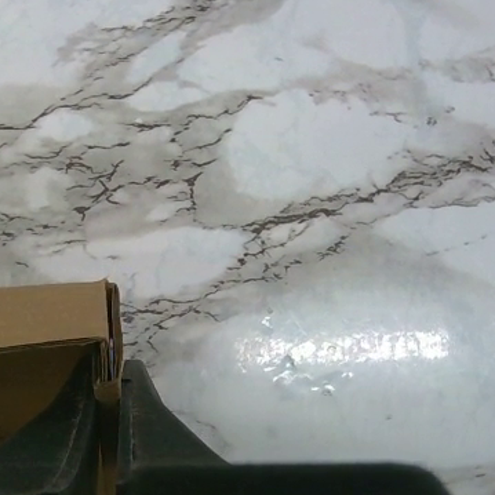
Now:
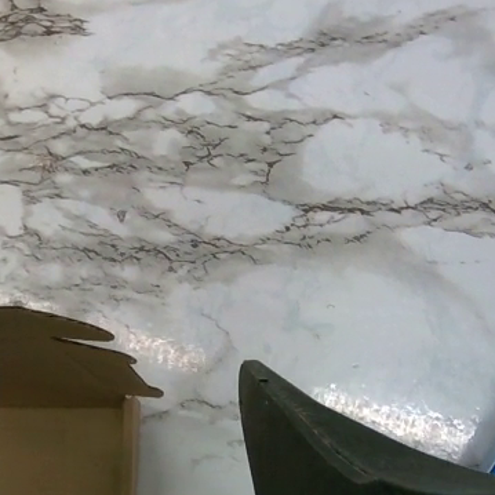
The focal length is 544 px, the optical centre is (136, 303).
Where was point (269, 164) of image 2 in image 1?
[189, 182]
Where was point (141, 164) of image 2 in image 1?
[18, 228]
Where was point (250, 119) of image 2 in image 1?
[143, 128]
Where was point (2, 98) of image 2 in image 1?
out of view
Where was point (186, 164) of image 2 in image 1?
[80, 211]
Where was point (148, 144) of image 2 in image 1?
[18, 197]
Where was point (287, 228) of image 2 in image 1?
[241, 260]
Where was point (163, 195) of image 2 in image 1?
[62, 262]
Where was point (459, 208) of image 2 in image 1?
[439, 176]
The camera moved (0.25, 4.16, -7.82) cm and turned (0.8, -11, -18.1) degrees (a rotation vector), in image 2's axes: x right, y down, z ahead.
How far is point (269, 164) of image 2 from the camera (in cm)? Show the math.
Same point in image 1: (189, 182)
Lens distortion: small
Corrected for the turn = (189, 182) rotated by (-0.8, 11, 18.1) degrees = (332, 225)
Shift in x = 332 - 269 = 63 px
Pixels from centre = 332 - 136 = 196 px
Depth = (focal length × move right - pixels from centre × move ahead) / shift = (544 × 0.25 - 196 × (-7.82)) / 63 = (136 - (-1532.72)) / 63 = 1668.72 / 63 = 26.5 cm
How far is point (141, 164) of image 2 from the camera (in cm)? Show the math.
Same point in image 1: (18, 228)
Lens distortion: small
Corrected for the turn = (18, 228) rotated by (-0.8, 11, 18.1) degrees = (150, 221)
Shift in y = 221 - 164 = 57 px
Pixels from centre = 221 - 303 = -82 px
Depth = (focal length × move down - pixels from centre × move ahead) / shift = (544 × 4.16 - (-82) × (-7.82)) / 57 = (2263.04 - 641.24) / 57 = 1621.8 / 57 = 28.5 cm
